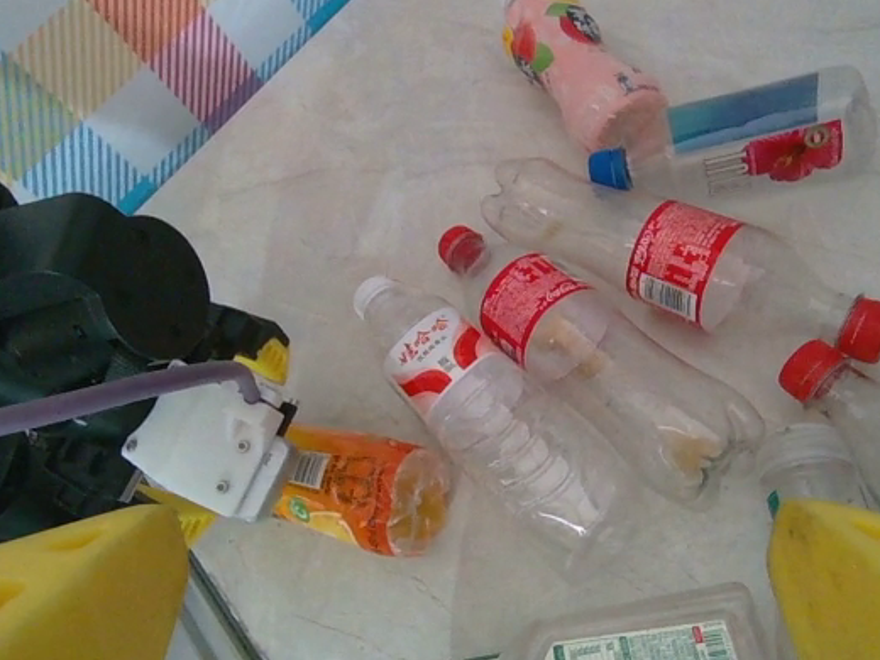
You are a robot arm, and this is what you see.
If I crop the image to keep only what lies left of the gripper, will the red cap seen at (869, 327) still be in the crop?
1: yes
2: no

2

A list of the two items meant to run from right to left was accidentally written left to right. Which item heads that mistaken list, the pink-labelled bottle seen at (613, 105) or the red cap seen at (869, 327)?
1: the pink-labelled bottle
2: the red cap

1

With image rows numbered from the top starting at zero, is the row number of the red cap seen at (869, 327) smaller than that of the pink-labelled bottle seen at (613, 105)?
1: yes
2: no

2

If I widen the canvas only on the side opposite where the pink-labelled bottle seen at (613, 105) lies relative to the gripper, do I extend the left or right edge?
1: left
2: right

1

